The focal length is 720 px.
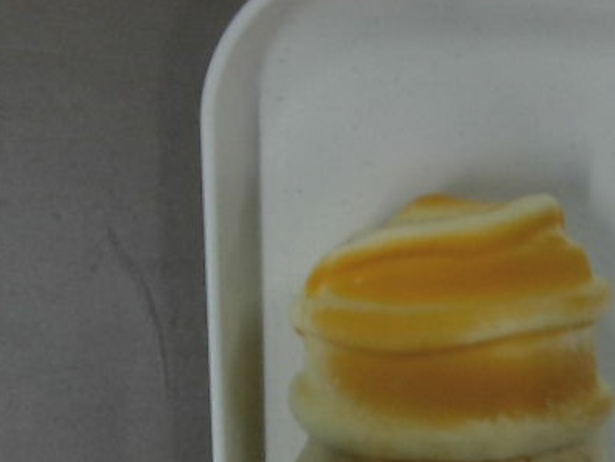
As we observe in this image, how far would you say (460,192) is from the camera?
0.524 feet

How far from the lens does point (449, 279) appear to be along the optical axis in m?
0.130

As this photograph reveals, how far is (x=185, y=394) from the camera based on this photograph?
17.4cm

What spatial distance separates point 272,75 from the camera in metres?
0.158

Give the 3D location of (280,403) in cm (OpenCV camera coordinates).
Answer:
(-0.6, 4.1, 17.0)

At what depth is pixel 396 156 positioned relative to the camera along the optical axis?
159 millimetres

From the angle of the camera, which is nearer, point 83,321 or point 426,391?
point 426,391

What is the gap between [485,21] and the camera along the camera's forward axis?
0.153m

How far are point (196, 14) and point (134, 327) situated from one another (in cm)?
7.1

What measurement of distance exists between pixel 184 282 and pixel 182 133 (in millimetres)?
34

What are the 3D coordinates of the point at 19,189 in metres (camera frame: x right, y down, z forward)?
(-0.063, -0.009, 0.168)

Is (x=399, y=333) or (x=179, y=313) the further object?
(x=179, y=313)

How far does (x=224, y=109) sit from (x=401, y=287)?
0.054 metres

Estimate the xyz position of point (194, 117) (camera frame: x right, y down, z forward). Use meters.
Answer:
(-0.024, -0.025, 0.162)

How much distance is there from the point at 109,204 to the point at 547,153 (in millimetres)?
99

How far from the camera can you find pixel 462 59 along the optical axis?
155 mm

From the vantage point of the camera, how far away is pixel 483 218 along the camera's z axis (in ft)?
0.432

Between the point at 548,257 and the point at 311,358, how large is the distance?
0.050 metres

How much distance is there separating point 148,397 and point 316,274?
0.061m

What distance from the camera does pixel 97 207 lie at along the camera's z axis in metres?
0.167

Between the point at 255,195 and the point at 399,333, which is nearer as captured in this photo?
the point at 399,333
